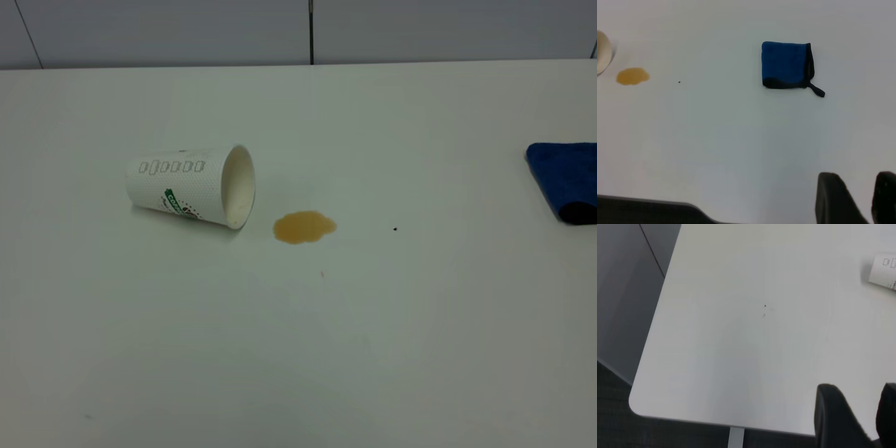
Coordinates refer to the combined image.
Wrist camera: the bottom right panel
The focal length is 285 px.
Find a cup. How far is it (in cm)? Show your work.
Pixel: (884, 270)
Opposite edges: (881, 254), (881, 285)
Apparent span = 285 - 254 = 31 px
Real span ≈ 6.1 cm
Distance = focal length · real span / apparent span = 285 · 6.1 / 31 = 56.1 cm
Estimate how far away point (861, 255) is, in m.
0.609
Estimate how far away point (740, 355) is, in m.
0.512
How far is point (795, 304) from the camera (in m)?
0.558
